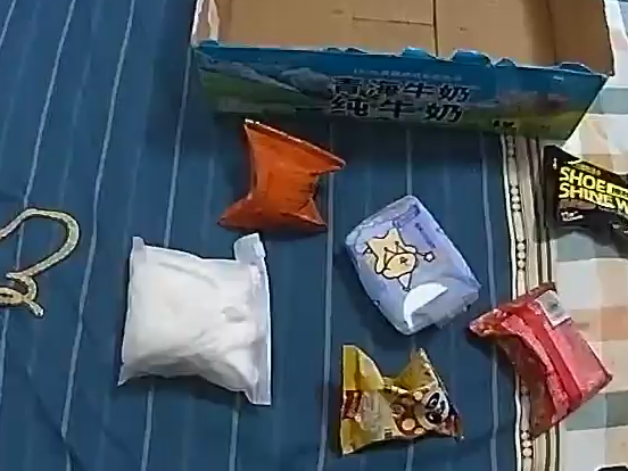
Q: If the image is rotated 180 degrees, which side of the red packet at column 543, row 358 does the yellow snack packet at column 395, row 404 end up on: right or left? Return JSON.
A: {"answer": "right"}
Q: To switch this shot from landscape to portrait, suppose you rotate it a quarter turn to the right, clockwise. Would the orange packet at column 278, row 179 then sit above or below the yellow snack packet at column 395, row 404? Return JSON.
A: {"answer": "above"}
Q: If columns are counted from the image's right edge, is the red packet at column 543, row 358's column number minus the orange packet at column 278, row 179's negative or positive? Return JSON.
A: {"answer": "negative"}
